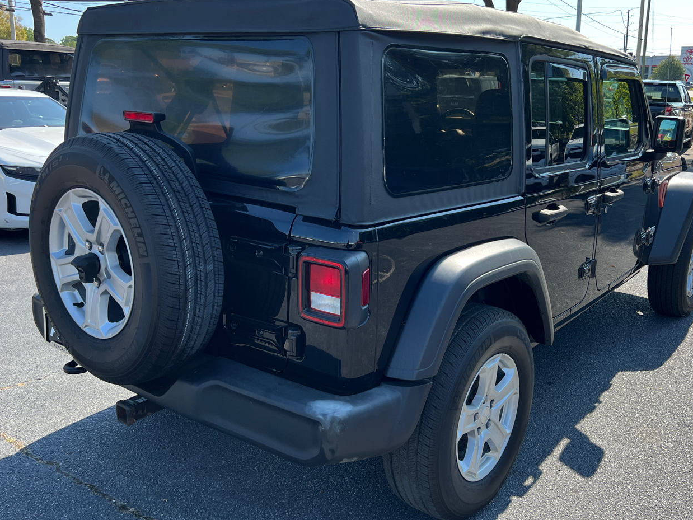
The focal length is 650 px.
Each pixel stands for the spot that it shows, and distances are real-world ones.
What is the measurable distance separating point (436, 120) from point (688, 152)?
16.1 m

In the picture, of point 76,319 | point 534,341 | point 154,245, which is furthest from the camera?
point 534,341

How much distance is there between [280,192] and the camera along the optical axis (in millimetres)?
2227

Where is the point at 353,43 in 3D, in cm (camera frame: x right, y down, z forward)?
(2, -68, 203)

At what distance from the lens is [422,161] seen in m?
2.29

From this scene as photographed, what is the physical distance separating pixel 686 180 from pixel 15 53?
47.0 feet

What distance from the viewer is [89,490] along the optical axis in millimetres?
2792

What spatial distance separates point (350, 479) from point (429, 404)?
796 millimetres

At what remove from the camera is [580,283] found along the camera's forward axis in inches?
135

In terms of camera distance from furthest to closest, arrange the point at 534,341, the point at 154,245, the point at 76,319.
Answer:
1. the point at 534,341
2. the point at 76,319
3. the point at 154,245

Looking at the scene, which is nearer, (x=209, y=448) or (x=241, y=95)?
(x=241, y=95)

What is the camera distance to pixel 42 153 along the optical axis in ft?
22.5

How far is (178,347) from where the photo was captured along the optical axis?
2.16 metres

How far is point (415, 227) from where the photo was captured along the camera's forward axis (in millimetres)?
2227

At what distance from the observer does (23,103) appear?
26.3 ft

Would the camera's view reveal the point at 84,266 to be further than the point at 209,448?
No

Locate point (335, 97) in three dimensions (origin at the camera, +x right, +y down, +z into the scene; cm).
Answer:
(-4, -52, 207)

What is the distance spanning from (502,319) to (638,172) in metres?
2.01

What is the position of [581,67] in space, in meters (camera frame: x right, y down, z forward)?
(1.20, -0.98, 3.23)

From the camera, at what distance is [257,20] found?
7.22 ft

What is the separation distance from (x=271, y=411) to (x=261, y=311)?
14.0 inches

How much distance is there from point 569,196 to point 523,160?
49cm

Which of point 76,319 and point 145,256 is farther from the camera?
point 76,319
